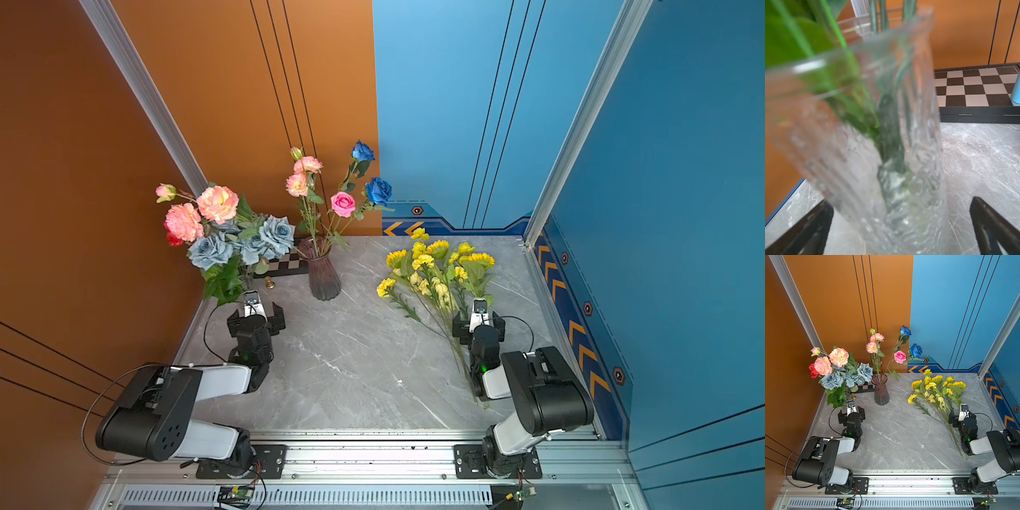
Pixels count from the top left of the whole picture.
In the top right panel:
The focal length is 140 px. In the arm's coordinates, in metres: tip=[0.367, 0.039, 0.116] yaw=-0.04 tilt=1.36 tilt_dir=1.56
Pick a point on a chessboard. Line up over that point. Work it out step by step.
Chessboard: at (980, 86)
Where the gripper would land: (916, 248)
Offset right in the picture ≈ 0.153 m
Offset up in the picture ≈ 0.229 m
Picture right, in the arm's axes = (cos(yaw), sin(yaw)) = (cos(-0.04), sin(-0.04)) = (0.999, -0.040)
Picture up, in the arm's axes = (-sin(yaw), cos(yaw)) = (0.040, 0.999)
Move = offset right × picture right + offset up × picture up = 0.153 × (0.999, -0.040) + 0.229 × (0.040, 0.999) = (0.162, 0.223) m
New position = tip + move = (0.367, 0.039) + (0.162, 0.223) = (0.529, 0.262) m
Length of the move = √(0.162² + 0.223²) = 0.276 m
Lined up already (within 0.02 m)? 0.276 ≥ 0.02, so no
